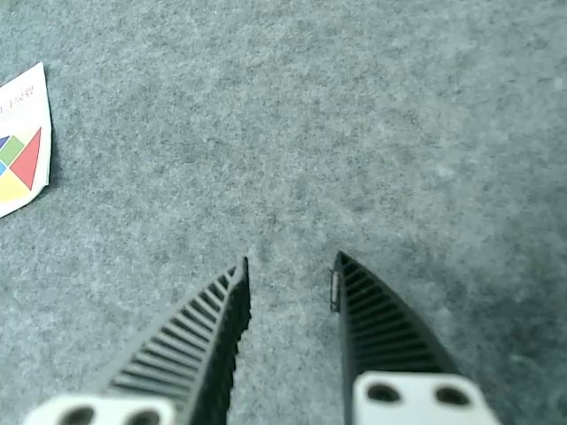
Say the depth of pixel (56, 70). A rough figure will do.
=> Pixel (56, 70) sits about 26 cm away.
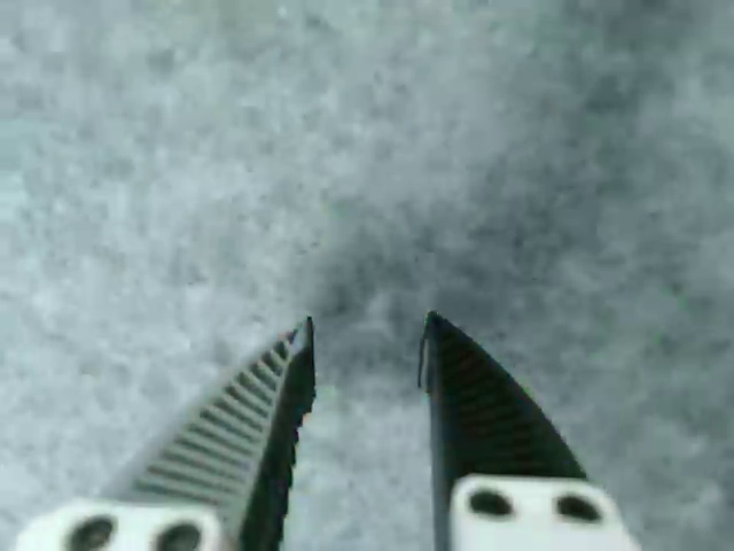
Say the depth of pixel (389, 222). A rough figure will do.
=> Pixel (389, 222) sits about 12 cm away.
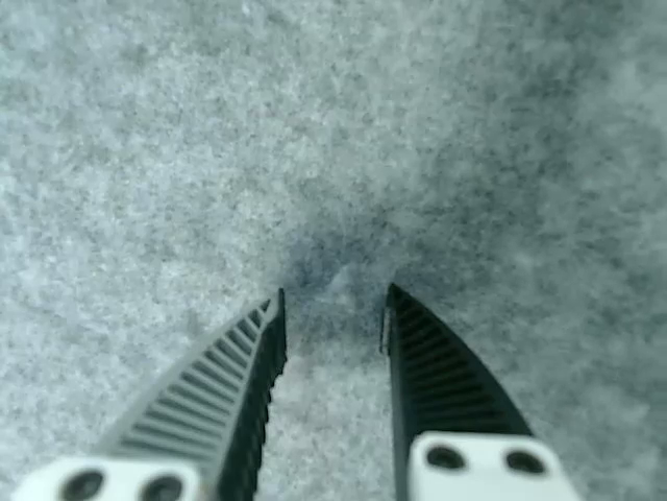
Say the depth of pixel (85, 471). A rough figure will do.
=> Pixel (85, 471) sits about 7 cm away.
